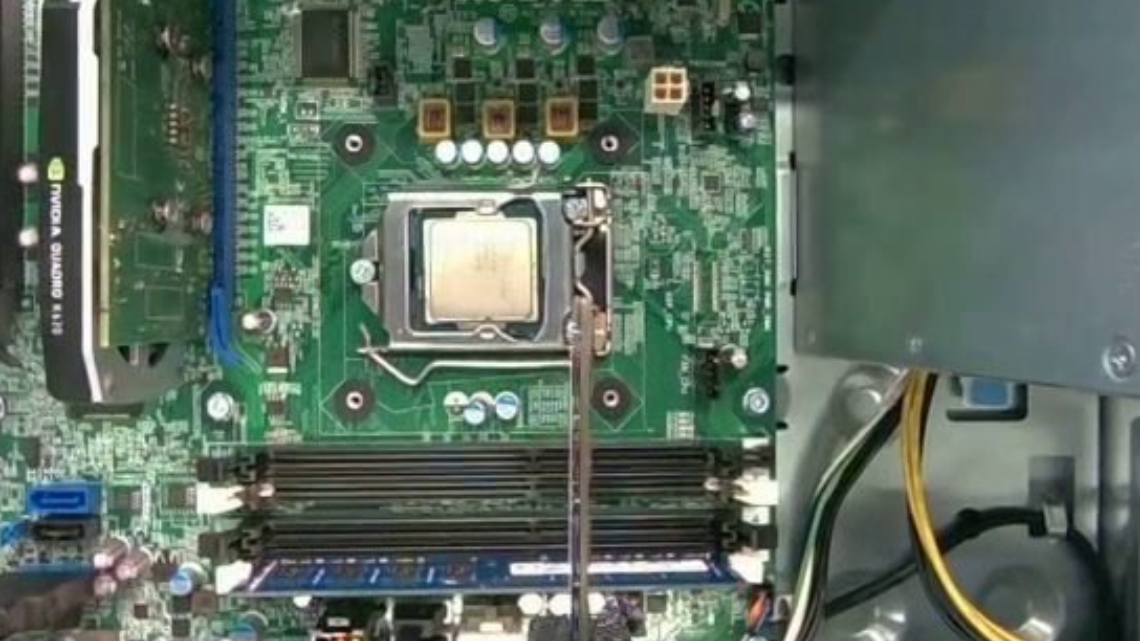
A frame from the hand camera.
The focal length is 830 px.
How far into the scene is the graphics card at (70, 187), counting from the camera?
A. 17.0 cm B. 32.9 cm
A
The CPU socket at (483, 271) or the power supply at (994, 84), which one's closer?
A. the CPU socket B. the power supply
B
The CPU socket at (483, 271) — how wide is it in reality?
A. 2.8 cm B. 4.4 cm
B
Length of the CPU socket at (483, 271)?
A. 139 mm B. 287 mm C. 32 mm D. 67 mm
D
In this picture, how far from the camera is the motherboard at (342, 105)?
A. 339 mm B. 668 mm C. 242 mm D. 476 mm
C
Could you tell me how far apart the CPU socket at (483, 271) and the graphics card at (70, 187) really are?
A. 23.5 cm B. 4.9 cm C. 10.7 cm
C
